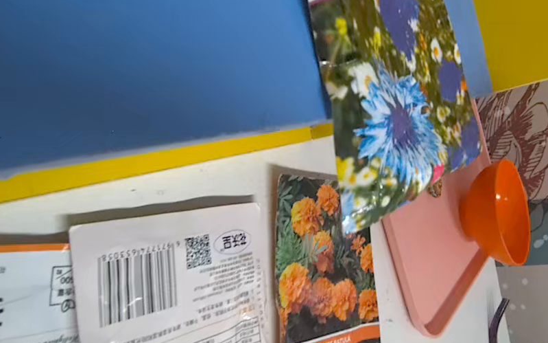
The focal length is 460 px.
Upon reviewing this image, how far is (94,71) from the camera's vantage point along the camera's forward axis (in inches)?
3.64

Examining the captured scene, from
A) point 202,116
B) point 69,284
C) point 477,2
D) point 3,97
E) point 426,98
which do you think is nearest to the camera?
point 3,97

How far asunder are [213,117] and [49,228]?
145 millimetres

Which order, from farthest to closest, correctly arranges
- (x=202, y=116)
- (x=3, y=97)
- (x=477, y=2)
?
(x=477, y=2) > (x=202, y=116) > (x=3, y=97)

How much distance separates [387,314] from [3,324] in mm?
280

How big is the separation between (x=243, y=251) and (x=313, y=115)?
16.6 cm

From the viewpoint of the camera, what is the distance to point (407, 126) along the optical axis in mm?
168

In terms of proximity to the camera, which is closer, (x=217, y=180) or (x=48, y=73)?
(x=48, y=73)

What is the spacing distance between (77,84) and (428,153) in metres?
0.124

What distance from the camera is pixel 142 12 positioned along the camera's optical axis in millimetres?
101

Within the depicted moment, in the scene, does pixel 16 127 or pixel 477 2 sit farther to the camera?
pixel 477 2

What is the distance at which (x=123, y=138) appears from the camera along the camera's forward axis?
95 mm

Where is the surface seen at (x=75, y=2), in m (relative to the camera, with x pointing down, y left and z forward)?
(-0.029, 0.035, 0.092)

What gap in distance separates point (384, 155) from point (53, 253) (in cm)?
15.1

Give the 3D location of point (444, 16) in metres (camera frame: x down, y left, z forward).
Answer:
(-0.069, -0.081, 0.204)

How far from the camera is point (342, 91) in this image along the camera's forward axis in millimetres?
142

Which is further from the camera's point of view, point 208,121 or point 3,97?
point 208,121

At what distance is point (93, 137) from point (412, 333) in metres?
0.388

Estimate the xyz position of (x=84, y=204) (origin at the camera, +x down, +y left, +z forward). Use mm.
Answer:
(13, 85, 237)

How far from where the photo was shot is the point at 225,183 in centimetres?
29.5

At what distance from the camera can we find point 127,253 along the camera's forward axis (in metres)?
0.240

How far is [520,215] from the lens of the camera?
0.519 metres

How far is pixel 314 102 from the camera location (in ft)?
0.457
